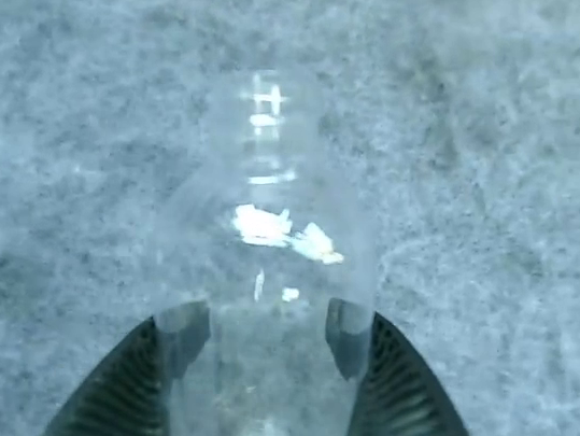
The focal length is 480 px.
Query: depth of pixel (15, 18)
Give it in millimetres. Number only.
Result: 133
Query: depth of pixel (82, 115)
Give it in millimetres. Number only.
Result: 134
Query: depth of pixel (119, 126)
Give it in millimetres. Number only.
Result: 134
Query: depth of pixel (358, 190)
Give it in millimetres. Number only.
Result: 137
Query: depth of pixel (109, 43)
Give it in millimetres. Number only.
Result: 135
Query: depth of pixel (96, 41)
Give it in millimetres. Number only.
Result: 134
